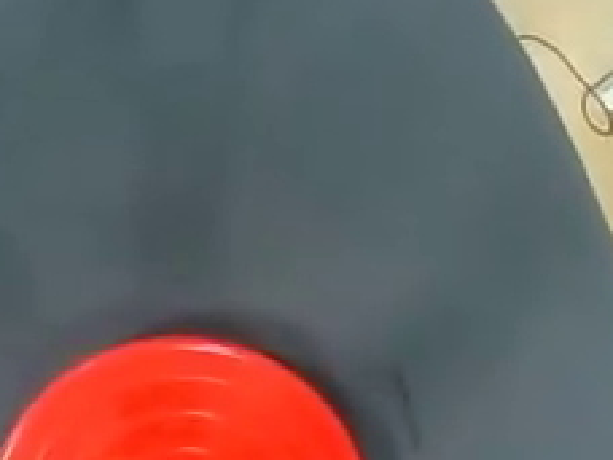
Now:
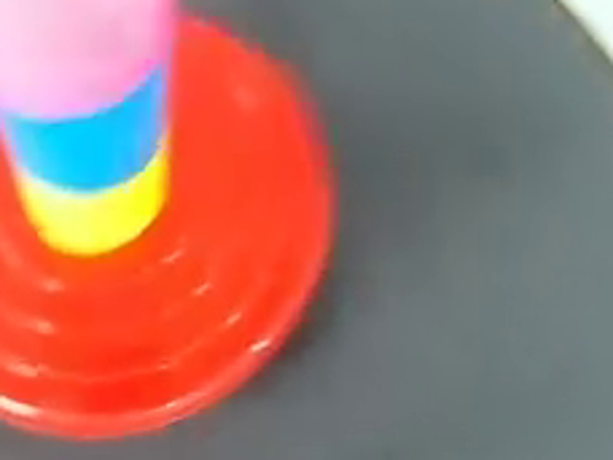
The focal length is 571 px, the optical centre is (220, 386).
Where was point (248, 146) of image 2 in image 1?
out of view
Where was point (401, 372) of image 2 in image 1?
out of view
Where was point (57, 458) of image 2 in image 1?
out of view
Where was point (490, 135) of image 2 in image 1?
out of view
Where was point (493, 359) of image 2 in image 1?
out of view
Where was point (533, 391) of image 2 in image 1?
out of view
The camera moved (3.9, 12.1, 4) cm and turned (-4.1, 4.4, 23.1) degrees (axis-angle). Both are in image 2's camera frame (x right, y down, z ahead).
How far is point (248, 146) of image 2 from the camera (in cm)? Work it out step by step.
Match in image 1: out of view, so can't triangulate
Depth ≈ 19.7 cm
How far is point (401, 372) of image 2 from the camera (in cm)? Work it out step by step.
Match in image 1: out of view, so can't triangulate
Depth ≈ 22.6 cm
